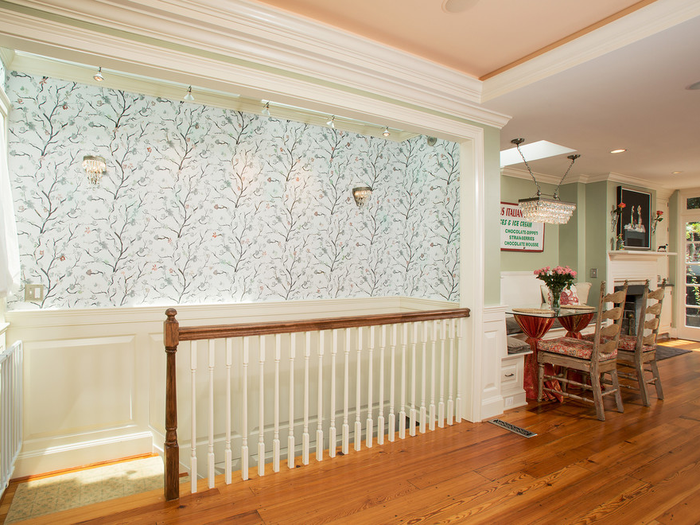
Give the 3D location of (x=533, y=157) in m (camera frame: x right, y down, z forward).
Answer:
(2.25, -1.29, 5.08)

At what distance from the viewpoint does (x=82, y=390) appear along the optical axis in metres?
2.85

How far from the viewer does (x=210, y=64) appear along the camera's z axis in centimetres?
218

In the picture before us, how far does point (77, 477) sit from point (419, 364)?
9.25 ft

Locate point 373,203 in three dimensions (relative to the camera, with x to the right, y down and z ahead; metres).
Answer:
(0.24, -0.62, 4.27)

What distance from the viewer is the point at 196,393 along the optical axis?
3255 millimetres

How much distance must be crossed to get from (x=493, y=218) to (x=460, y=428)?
1.73m

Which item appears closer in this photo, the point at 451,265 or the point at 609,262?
the point at 451,265

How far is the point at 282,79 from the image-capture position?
2.41m

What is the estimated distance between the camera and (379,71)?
2.69 metres

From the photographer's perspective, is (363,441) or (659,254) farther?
(659,254)

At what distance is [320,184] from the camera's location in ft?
12.9

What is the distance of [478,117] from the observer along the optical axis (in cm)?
332

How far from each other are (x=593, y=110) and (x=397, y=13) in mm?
1991

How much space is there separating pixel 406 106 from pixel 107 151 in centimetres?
222

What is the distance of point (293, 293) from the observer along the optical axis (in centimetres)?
379

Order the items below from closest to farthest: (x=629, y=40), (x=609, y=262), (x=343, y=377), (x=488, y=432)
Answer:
(x=629, y=40)
(x=488, y=432)
(x=343, y=377)
(x=609, y=262)

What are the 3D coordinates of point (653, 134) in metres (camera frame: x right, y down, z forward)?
(2.88, -1.22, 3.96)

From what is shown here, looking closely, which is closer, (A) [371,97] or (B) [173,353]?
(B) [173,353]

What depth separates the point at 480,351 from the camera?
338 centimetres

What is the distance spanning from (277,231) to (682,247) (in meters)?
7.03

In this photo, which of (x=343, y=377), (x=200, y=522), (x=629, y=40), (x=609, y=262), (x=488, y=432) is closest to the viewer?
(x=200, y=522)

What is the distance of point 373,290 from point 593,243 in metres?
3.77
